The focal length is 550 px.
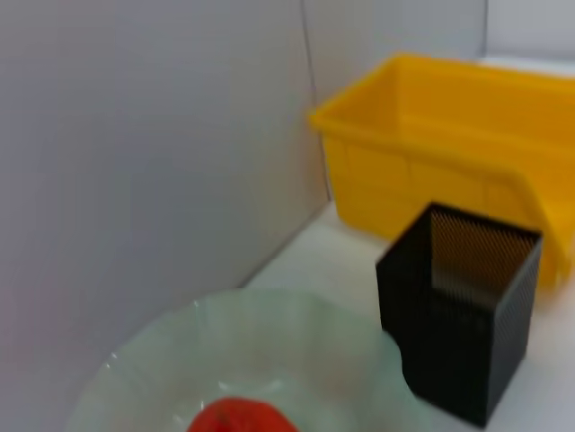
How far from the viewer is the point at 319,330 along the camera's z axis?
37.8 cm

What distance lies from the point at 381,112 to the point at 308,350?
256 mm

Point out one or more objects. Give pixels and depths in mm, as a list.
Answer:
- pen holder [463, 315]: 302 mm
- trash can [449, 172]: 403 mm

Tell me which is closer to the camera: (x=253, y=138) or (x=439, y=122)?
(x=253, y=138)

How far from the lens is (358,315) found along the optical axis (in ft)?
1.197

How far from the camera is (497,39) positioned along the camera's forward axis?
787 mm

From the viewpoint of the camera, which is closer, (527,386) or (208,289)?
(527,386)

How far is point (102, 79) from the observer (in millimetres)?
331

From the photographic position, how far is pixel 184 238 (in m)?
0.421

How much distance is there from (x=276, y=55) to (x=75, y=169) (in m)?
0.193

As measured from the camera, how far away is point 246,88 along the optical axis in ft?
1.402

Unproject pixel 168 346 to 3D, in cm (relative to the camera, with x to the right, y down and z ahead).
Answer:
(-8.0, 9.1, 38.9)

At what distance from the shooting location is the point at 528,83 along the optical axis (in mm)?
458

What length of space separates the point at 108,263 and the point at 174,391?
10.2cm

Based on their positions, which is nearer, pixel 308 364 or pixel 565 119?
pixel 308 364

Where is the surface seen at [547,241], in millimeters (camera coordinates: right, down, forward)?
(180, 16, 374)

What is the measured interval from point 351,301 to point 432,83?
0.221 meters

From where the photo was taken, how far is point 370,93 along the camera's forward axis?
50.9 cm
